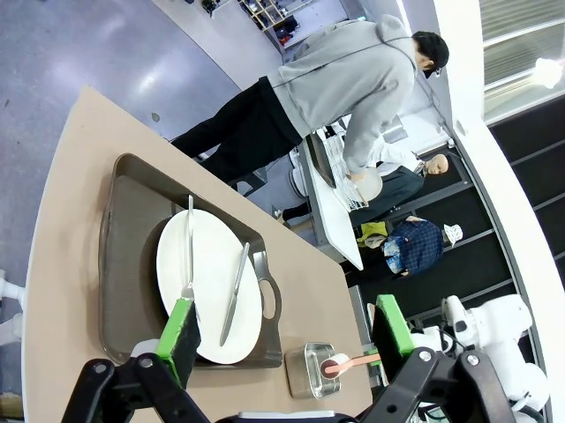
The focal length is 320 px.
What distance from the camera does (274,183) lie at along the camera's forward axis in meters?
2.94

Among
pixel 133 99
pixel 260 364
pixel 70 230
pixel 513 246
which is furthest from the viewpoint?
pixel 513 246

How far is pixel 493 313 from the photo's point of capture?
498mm

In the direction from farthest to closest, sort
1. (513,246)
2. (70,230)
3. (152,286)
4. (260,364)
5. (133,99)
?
(513,246) > (133,99) > (260,364) > (152,286) > (70,230)

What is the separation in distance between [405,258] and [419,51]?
7.954 feet

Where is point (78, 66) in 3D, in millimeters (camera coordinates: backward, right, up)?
(-1331, -1087, 801)

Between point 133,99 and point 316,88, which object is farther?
point 133,99

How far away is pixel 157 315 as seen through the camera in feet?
1.29

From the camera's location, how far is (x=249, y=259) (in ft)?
2.03

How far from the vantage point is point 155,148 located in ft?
1.69

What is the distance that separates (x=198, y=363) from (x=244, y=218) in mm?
366

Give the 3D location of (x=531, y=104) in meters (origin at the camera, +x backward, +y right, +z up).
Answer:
(-3.367, 3.544, 1.596)

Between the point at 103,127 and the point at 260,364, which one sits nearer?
the point at 103,127

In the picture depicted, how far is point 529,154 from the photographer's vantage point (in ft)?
11.30

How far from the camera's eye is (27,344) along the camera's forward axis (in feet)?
0.72

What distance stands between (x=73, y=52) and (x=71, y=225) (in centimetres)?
160.0

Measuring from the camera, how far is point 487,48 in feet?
9.68

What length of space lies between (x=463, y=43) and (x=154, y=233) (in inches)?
147.83

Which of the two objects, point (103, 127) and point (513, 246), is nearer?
point (103, 127)

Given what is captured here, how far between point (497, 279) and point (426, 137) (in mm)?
2431

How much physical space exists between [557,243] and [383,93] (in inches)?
146.12

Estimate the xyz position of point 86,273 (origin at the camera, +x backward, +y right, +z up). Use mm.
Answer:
(-318, -226, -66)

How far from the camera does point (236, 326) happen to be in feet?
1.68
